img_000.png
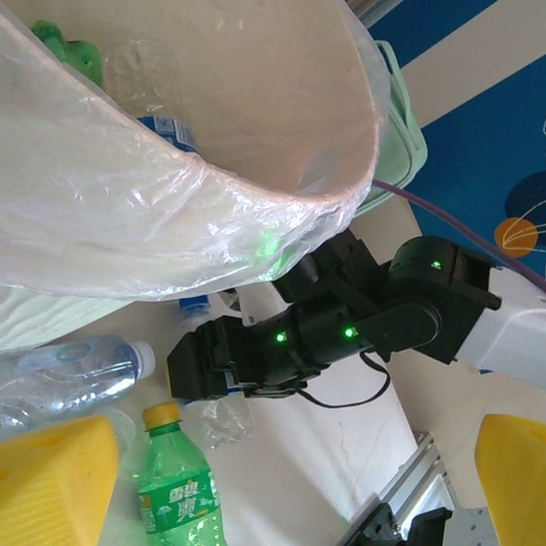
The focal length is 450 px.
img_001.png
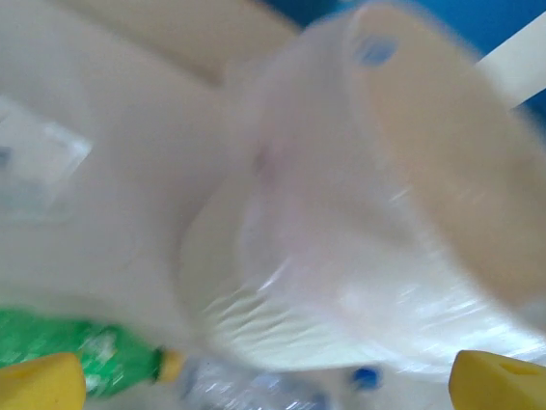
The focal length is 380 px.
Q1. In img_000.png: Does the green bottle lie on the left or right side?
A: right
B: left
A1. B

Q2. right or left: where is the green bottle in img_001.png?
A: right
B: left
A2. B

